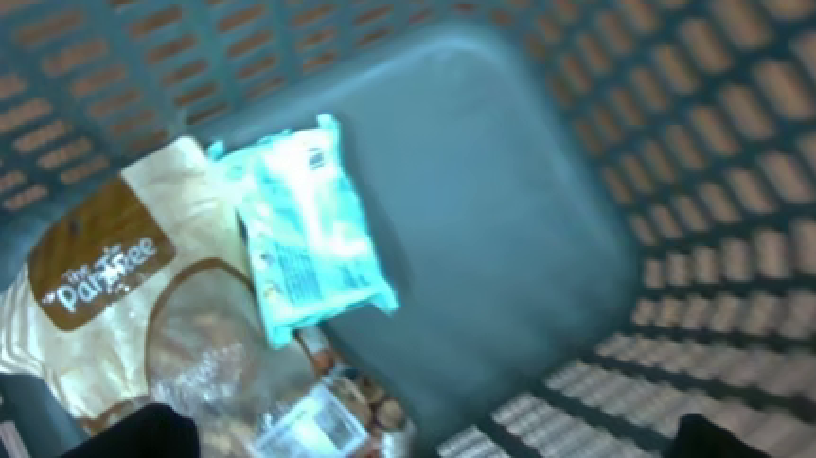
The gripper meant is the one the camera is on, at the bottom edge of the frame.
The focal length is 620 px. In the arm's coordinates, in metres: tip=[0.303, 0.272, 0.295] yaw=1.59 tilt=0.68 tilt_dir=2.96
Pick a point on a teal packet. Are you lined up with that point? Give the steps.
Teal packet: at (317, 269)
Spot straight below the gripper: (348, 378)
Offset right in the image ≈ -0.020 m
Offset up in the image ≈ 0.058 m
Image right, in the arm's axes = (cos(yaw), sin(yaw)) = (cos(1.59), sin(1.59)) = (-0.019, 1.000)
Image up, in the arm's axes = (-sin(yaw), cos(yaw)) = (-1.000, -0.019)
Move = offset right × image right + offset up × image up = -0.020 × (-0.019, 1.000) + 0.058 × (-1.000, -0.019) = (-0.058, -0.021) m
Target = tip + move = (0.303, 0.272) + (-0.058, -0.021) = (0.245, 0.251) m
Length of the move = √((-0.058)² + (-0.021)²) = 0.062 m
Lined up (within 0.02 m)? 0.062 ≥ 0.02, so no
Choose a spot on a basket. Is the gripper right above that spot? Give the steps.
Basket: at (671, 84)
Spot straight below the gripper: (348, 378)
Offset right in the image ≈ 0.150 m
Offset up in the image ≈ 0.145 m
Image right, in the arm's axes = (cos(yaw), sin(yaw)) = (cos(1.59), sin(1.59)) = (-0.019, 1.000)
Image up, in the arm's axes = (-sin(yaw), cos(yaw)) = (-1.000, -0.019)
Move = offset right × image right + offset up × image up = 0.150 × (-0.019, 1.000) + 0.145 × (-1.000, -0.019) = (-0.148, 0.147) m
Target = tip + move = (0.303, 0.272) + (-0.148, 0.147) = (0.155, 0.419) m
Length of the move = √((-0.148)² + 0.147²) = 0.209 m
Lined up (within 0.02 m)? 0.209 ≥ 0.02, so no
